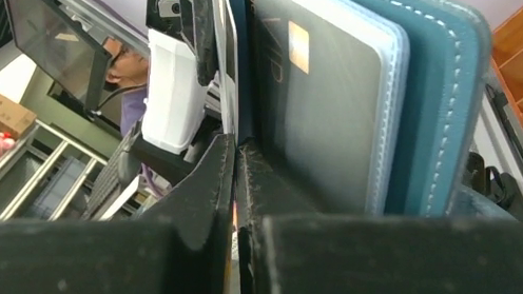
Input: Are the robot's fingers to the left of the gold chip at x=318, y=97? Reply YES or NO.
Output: YES.
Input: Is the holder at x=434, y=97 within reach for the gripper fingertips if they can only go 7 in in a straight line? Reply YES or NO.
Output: YES.
